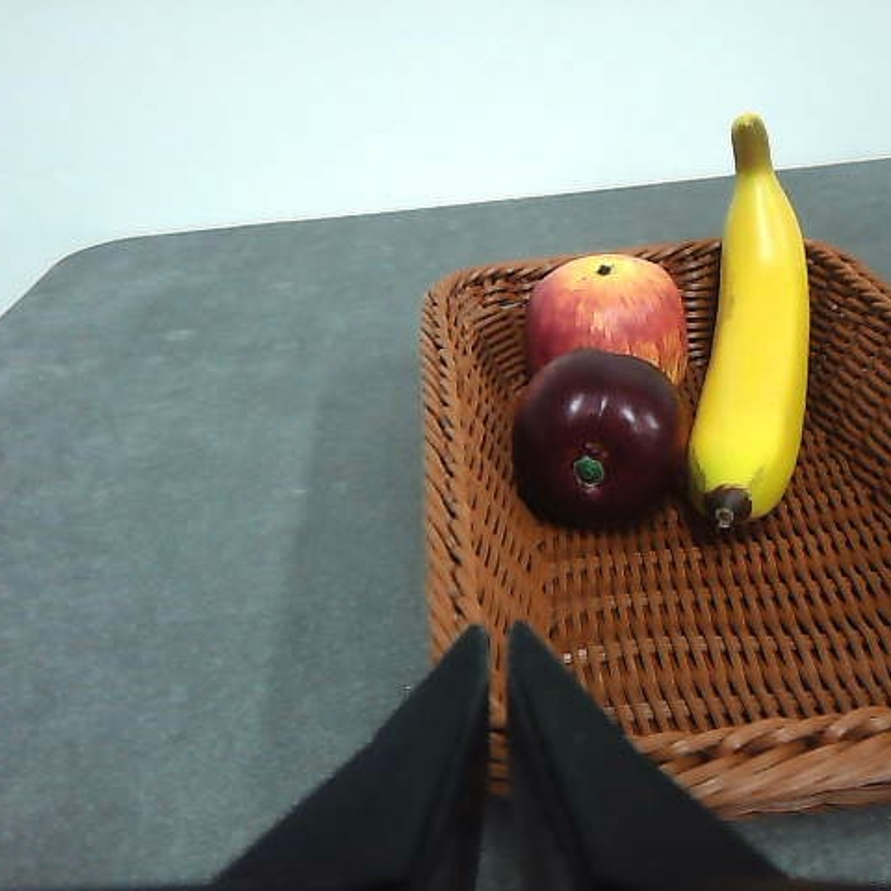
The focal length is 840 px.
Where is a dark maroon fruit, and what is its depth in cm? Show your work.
Location: (598, 444)
Opposite edges: (597, 351), (597, 526)
Apparent span = 526 − 351 = 175 px
Real span ≈ 6.2 cm
Depth = focal length × real span / apparent span = 840 × 6.2 / 175 = 29.8 cm
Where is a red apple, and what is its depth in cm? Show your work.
Location: (606, 301)
Opposite edges: (528, 310), (684, 322)
Apparent span = √((684 − 528)² + (322 − 310)²) = 156 px
Real span ≈ 6.4 cm
Depth = focal length × real span / apparent span = 840 × 6.4 / 156 = 34.5 cm
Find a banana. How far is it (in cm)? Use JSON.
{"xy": [747, 435], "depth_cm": 28.9}
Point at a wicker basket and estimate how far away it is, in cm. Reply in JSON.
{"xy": [862, 648], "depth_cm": 25.8}
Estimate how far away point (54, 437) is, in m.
0.421
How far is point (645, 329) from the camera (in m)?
0.333
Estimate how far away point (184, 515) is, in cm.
35.7
